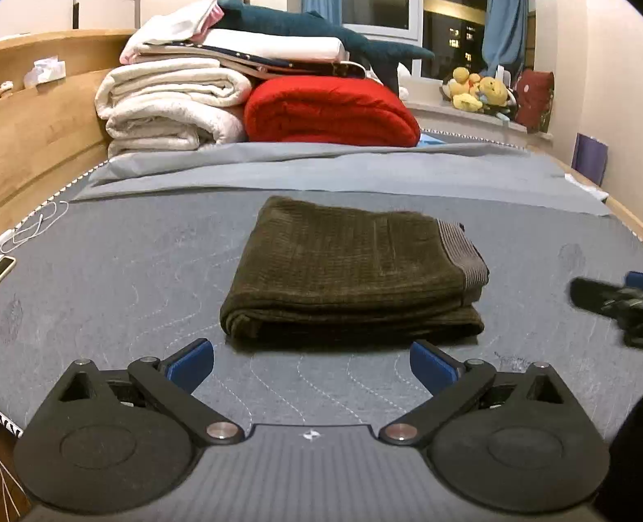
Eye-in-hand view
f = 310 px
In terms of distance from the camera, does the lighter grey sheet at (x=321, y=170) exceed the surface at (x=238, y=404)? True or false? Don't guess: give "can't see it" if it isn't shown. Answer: True.
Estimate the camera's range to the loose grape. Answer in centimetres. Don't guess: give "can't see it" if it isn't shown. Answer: can't see it
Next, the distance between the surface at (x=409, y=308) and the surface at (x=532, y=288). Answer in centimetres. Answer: About 27.7 cm apart.
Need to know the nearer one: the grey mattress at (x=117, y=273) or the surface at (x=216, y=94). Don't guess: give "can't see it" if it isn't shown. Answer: The grey mattress at (x=117, y=273).
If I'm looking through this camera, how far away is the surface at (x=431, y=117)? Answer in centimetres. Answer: Approximately 134.2 cm.
